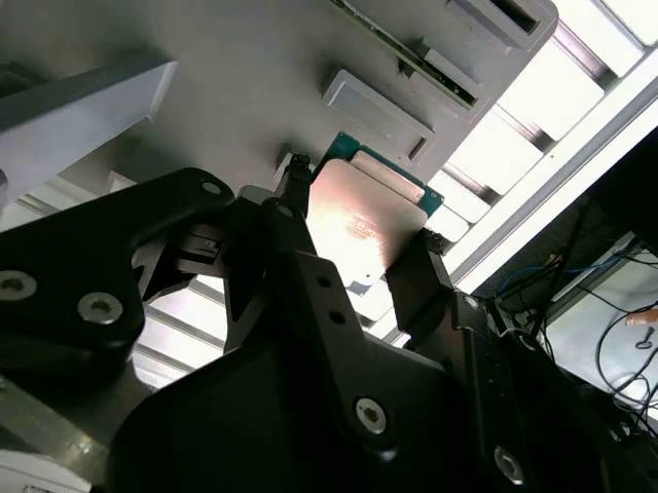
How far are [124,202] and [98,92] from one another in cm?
7.4

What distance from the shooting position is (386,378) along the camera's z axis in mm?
71

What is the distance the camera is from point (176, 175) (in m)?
0.104

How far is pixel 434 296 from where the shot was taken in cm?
12.7

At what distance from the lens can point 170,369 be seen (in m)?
0.320

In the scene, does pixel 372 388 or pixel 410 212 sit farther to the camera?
pixel 410 212

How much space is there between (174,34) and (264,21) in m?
0.043

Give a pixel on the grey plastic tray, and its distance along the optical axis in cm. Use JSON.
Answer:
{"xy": [238, 92], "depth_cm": 20.2}

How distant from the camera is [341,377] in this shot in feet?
0.216

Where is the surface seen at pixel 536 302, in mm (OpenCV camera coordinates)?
(640, 178, 1244)

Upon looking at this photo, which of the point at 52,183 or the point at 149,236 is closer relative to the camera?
the point at 149,236

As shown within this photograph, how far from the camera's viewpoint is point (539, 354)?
0.347 ft

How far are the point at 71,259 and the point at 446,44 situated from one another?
0.182 meters

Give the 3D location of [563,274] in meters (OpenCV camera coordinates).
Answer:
(0.629, 0.080, 1.077)

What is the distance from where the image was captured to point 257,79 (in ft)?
0.652

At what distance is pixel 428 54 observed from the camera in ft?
0.558

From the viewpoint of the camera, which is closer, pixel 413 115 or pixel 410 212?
pixel 410 212

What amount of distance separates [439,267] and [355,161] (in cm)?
4.5

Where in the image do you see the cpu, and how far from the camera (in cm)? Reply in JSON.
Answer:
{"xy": [362, 220], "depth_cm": 14.3}
